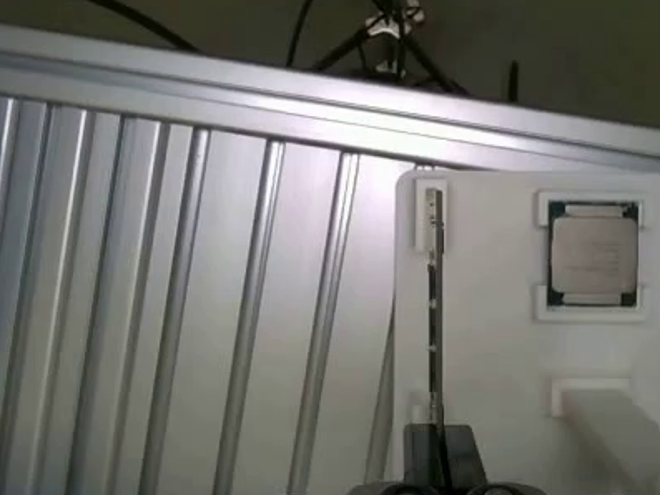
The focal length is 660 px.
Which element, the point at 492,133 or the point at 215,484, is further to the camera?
the point at 215,484

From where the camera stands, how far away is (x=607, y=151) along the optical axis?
1.093 ft

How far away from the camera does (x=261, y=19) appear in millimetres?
1177

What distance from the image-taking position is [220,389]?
360 millimetres

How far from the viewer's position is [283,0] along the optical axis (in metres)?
1.173

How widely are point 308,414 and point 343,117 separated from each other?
159mm

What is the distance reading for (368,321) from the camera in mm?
349

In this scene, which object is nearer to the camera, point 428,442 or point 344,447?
point 428,442

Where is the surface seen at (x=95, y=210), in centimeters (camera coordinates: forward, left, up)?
(35.7, 12.3, 2.0)

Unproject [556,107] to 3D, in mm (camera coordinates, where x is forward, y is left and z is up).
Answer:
(1139, -410, 254)

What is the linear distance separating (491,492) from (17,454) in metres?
0.330

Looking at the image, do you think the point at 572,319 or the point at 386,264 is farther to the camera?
the point at 386,264

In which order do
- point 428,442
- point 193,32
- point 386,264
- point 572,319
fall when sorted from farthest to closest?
point 193,32 > point 386,264 > point 572,319 > point 428,442

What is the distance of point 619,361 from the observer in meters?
0.328

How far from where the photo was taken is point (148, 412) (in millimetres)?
364

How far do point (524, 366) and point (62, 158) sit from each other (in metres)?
0.266

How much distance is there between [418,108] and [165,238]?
15.0cm

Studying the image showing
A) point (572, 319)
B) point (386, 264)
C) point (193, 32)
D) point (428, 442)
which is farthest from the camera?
point (193, 32)

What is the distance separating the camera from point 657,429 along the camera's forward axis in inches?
10.51

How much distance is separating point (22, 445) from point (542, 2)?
1.093 metres

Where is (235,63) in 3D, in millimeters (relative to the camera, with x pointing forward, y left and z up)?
(344, 49, 97)

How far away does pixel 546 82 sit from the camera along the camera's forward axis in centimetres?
113.8

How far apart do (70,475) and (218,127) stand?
0.204 meters
